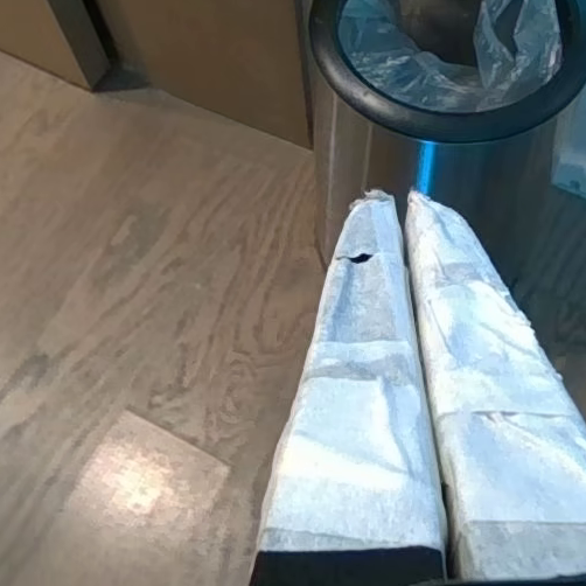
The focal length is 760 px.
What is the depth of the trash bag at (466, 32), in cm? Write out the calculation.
True span: about 15.6 cm
Edges: (341, 41), (557, 26)
Span in pixels = sqrt((557 - 341)^2 + (41 - 26)^2) = 217 px
Distance from the camera = focal length * true span / span in pixels = 760 * 15.6 / 217 = 54.6 cm
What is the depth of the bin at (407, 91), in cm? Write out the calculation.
True span: about 16.7 cm
Edges: (323, 80), (563, 112)
Span in pixels = sqrt((563 - 323)^2 + (112 - 80)^2) = 242 px
Distance from the camera = focal length * true span / span in pixels = 760 * 16.7 / 242 = 52.4 cm
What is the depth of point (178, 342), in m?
0.779
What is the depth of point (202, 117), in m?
0.926
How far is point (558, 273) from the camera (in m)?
0.802
